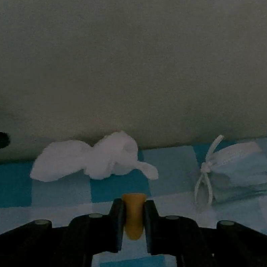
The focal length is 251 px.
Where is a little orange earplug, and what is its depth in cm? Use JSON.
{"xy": [133, 215], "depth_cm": 13.6}
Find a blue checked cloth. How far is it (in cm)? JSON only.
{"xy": [8, 186], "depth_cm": 21.1}
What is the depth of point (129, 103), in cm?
19.6
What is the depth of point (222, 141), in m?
0.269
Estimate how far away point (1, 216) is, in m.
0.195
